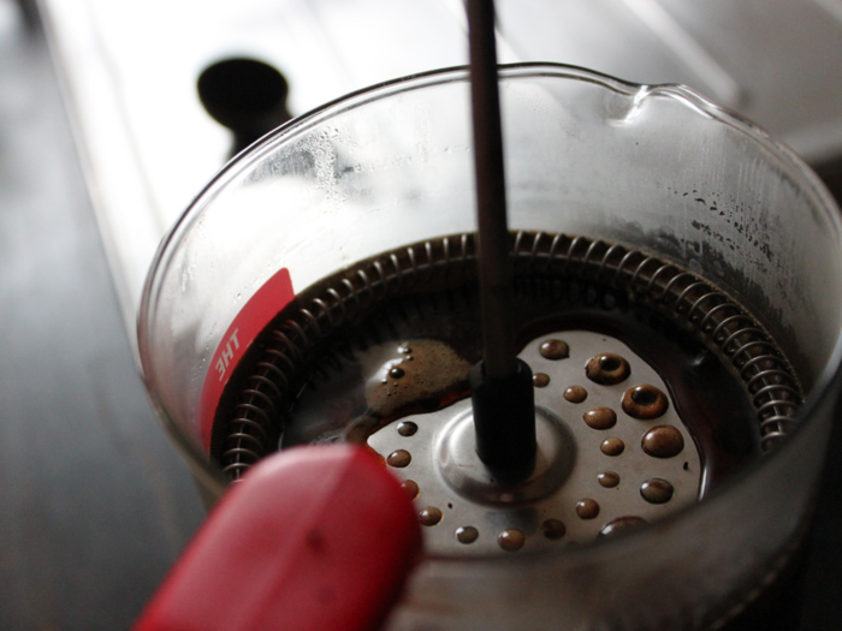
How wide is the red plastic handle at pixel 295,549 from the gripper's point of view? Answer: 2.1 cm.
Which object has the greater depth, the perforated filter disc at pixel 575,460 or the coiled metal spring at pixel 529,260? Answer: The coiled metal spring.
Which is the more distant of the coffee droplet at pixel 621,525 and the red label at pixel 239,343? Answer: The red label.
